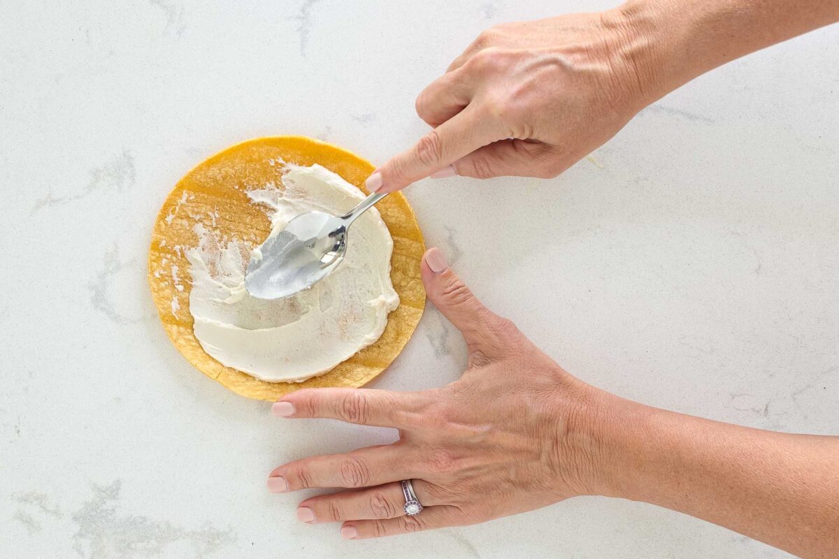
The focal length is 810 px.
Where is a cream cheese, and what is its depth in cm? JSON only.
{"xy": [300, 314], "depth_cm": 43.6}
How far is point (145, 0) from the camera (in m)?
0.448
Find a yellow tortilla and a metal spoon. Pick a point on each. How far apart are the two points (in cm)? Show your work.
Yellow tortilla: at (254, 226), depth ≈ 43.7 cm
Metal spoon: at (302, 252), depth ≈ 42.4 cm
Difference in the image plane ≈ 3.1 cm
Depth difference = 43.7 - 42.4 = 1.3 cm
Total distance = √(difference in the image plane² + depth difference²) = √(3.1² + 1.3²) = 3.4 cm
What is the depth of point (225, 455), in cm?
44.7
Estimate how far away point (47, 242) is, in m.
0.448
